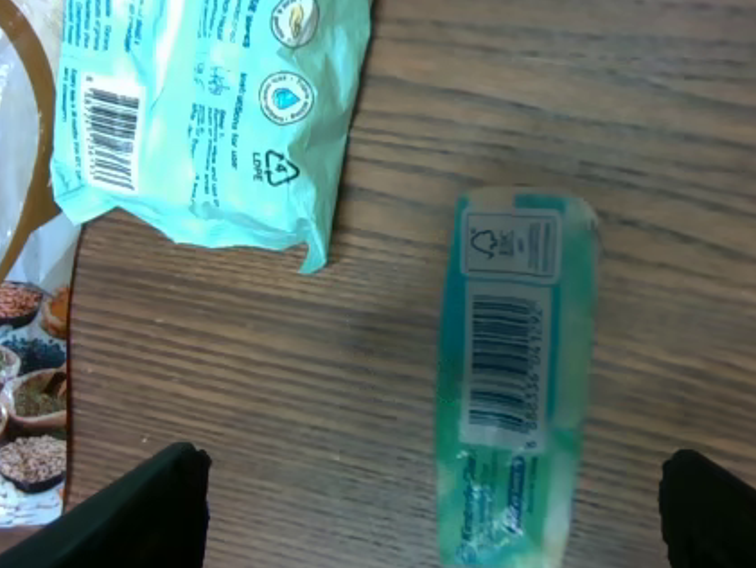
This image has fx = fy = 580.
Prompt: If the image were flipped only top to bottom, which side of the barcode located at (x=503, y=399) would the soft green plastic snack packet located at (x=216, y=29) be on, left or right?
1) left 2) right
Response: 1

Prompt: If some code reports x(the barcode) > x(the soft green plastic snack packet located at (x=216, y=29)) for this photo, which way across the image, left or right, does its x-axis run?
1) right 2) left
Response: 1

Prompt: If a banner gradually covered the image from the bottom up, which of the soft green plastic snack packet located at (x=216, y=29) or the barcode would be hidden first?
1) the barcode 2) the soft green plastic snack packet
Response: 1

